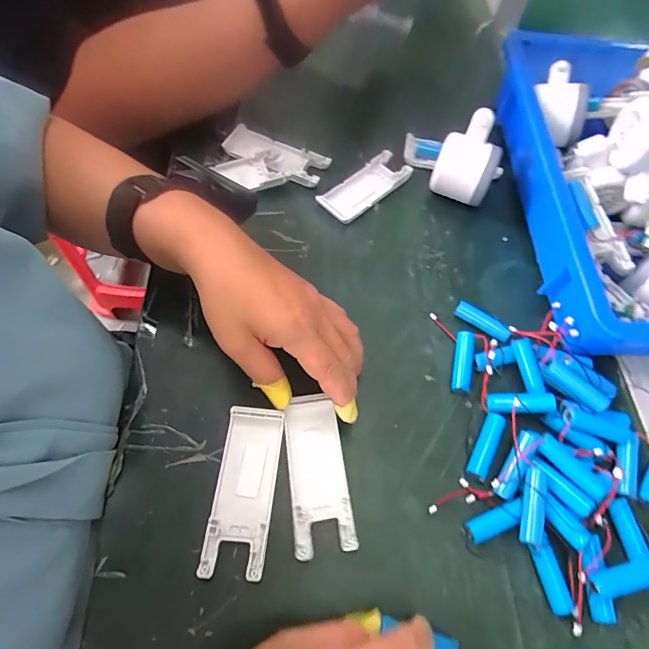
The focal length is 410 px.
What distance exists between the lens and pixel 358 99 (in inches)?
21.59

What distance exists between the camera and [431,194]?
1.383 feet

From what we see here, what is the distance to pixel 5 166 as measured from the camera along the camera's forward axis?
267 mm

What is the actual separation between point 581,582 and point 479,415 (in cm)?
12.4

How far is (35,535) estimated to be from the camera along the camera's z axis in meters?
0.232

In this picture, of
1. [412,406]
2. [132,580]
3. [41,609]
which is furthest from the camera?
[412,406]

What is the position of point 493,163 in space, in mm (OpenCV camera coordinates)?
(168, -159, 390)

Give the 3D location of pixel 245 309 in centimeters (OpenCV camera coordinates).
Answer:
(-5.0, -1.0, 26.6)

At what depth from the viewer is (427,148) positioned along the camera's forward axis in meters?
0.440

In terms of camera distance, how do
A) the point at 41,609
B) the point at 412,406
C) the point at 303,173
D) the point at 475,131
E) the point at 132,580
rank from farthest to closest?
the point at 303,173, the point at 475,131, the point at 412,406, the point at 132,580, the point at 41,609

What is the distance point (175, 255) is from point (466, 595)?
0.298m

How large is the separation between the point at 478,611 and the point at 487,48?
2.020ft

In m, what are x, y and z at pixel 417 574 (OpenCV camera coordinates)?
(0.063, 0.169, 0.275)

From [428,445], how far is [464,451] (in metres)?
0.028

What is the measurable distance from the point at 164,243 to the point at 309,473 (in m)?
0.189

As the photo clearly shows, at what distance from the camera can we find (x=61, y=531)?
244 millimetres

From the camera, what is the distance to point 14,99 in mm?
287

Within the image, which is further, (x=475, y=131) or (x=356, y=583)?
(x=475, y=131)

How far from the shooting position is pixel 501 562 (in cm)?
27.4

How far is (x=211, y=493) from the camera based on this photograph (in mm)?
289

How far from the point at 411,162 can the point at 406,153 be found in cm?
1.1

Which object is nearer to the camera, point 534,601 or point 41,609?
point 41,609

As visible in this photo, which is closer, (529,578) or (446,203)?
(529,578)
